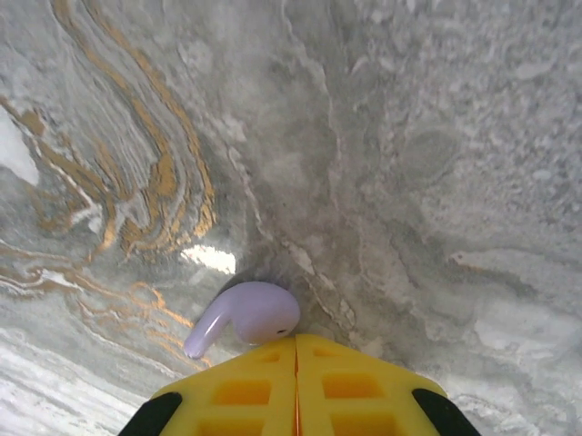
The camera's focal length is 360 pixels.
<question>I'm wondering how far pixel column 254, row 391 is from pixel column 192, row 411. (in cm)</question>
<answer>Roughly 1.6 cm.</answer>
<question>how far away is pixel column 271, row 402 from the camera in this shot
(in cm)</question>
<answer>Roughly 6.1 cm.</answer>
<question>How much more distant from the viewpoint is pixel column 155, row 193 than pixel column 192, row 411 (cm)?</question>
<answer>Roughly 2.3 cm.</answer>
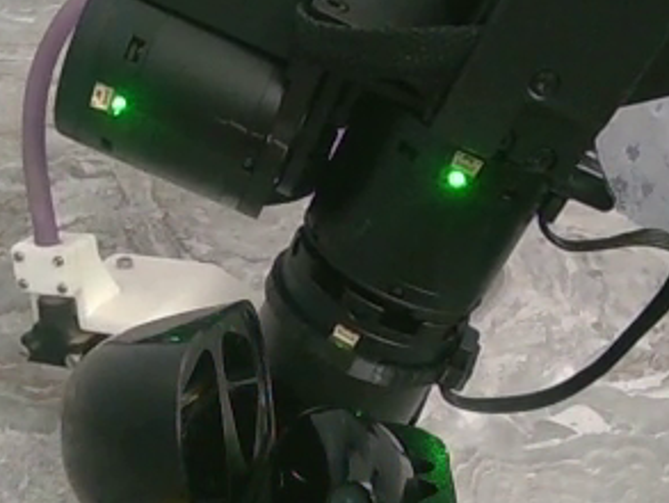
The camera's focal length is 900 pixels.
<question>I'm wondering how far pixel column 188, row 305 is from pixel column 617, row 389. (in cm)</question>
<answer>Roughly 30.1 cm.</answer>
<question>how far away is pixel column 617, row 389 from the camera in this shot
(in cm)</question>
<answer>Roughly 50.3 cm.</answer>
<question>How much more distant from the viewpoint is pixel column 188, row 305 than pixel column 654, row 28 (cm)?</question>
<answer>Roughly 12.0 cm.</answer>
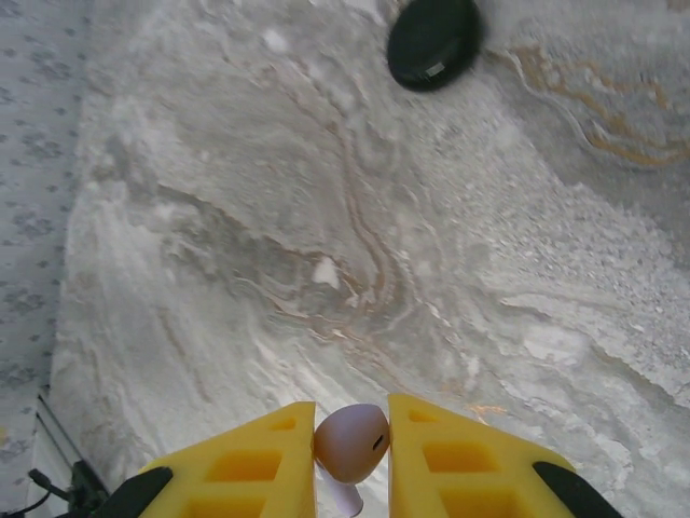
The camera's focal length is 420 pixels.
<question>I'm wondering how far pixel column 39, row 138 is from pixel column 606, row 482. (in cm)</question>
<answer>Roughly 75.6 cm.</answer>
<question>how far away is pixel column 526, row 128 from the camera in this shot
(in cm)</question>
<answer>Roughly 18.4 cm.</answer>
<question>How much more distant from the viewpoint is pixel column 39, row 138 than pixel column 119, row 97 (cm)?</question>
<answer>Roughly 10.8 cm.</answer>
